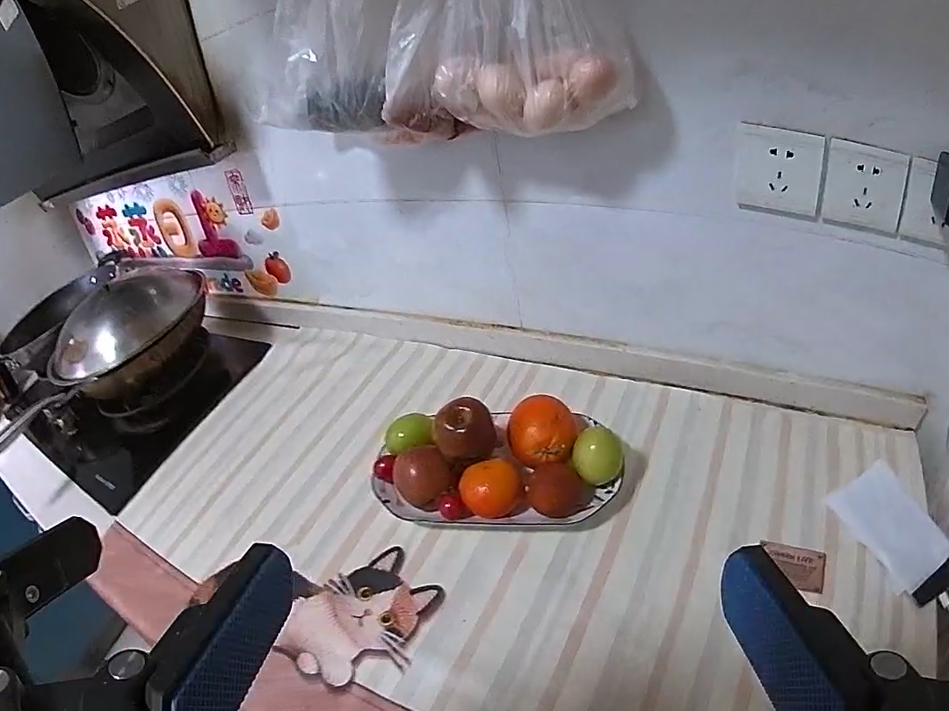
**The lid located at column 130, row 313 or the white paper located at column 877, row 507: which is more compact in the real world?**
white paper

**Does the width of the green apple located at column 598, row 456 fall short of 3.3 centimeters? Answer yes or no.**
no

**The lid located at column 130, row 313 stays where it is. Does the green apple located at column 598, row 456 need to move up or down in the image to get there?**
up

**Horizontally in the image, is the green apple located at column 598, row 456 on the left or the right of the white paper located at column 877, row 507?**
left

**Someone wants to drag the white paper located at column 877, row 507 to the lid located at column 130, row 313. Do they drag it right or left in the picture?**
left

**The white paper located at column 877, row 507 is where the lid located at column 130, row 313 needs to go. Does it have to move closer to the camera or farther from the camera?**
closer

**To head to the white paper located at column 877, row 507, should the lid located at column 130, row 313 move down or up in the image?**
down

